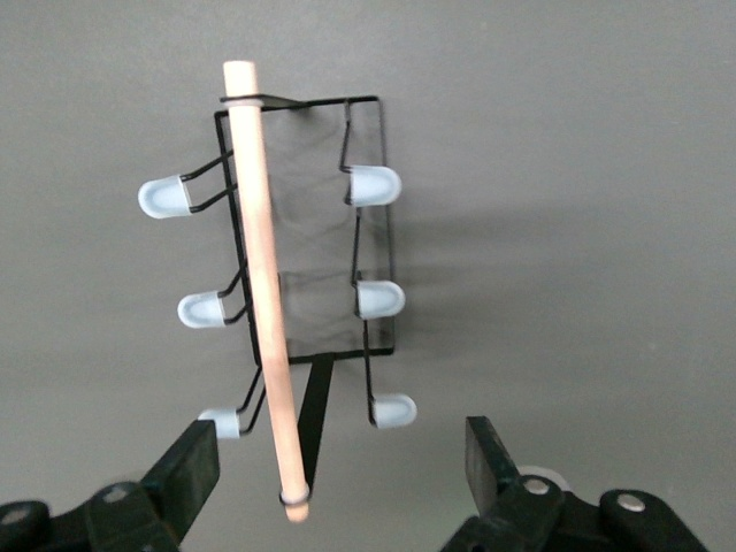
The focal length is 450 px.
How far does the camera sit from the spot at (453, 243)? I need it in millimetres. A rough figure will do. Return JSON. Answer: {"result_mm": 391}
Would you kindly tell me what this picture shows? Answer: It shows a black wire rack with white-tipped prongs and a wooden rod, seen on a grey surface between two black gripper fingers.
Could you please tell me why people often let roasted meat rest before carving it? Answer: Resting helps the meat keep more of its juices when it is cut.
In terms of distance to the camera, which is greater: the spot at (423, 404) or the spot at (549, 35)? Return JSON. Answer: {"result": "spot at (423, 404)"}
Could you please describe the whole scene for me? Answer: A black wire rack with pale, rounded tips on its side prongs stands against a plain grey surface, with a light wooden rod running along it. Two black gripper fingers reach in from the bottom corners. Soft shadows fall on the grey surface to the right of the rack.
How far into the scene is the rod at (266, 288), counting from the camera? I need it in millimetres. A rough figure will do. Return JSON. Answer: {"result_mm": 218}
